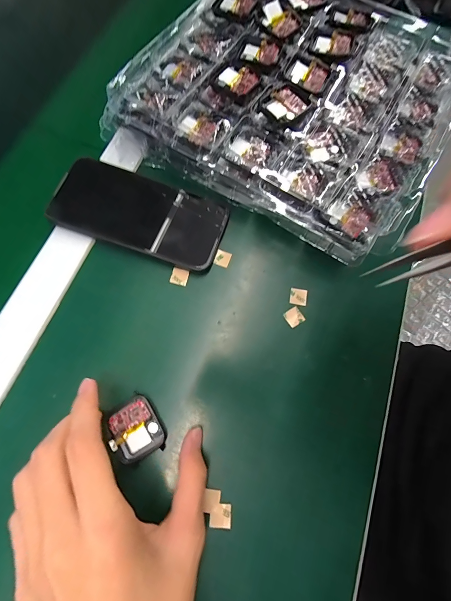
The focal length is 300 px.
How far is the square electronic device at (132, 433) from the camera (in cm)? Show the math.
Edge pixels: (108, 447), (157, 415)
True size across the line of sight: about 4.5 cm
Apparent size = sqrt((157 - 108)^2 + (447 - 415)^2) = 59 px
Distance = focal length * true size / apparent size = 300 * 4.5 / 59 = 22.9 cm
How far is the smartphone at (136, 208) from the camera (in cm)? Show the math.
Edge pixels: (59, 185), (220, 242)
True size across the line of sight: about 16.3 cm
Apparent size = sqrt((220 - 59)^2 + (242 - 185)^2) = 171 px
Distance = focal length * true size / apparent size = 300 * 16.3 / 171 = 28.6 cm
